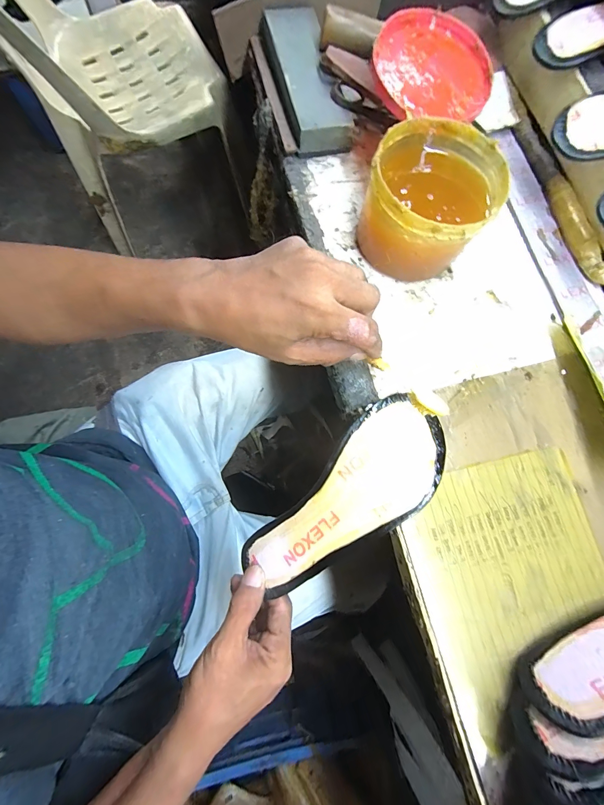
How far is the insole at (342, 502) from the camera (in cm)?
29.4
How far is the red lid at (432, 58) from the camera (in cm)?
31.0
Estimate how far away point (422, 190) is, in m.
0.28
